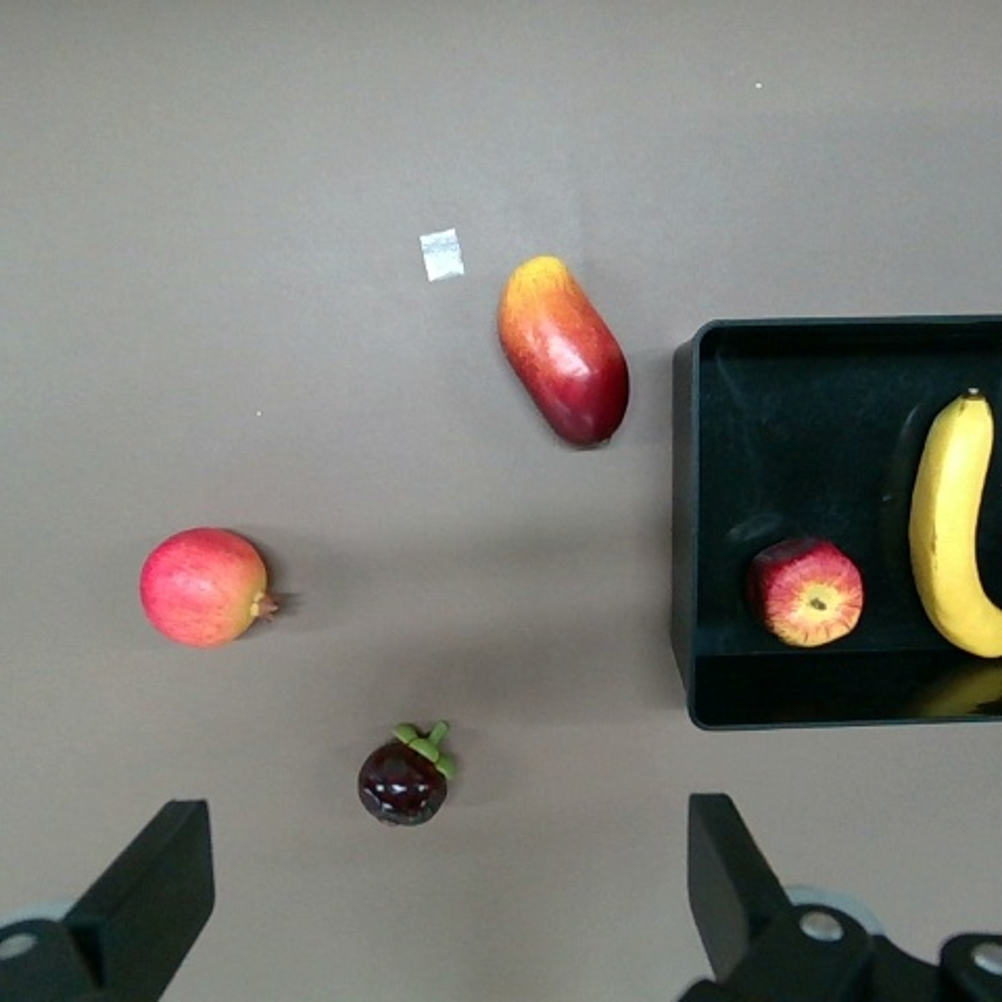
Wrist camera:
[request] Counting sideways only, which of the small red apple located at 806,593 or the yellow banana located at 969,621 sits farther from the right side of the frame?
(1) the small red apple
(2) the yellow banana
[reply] 1
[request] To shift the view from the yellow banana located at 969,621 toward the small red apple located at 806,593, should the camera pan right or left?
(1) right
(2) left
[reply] 2
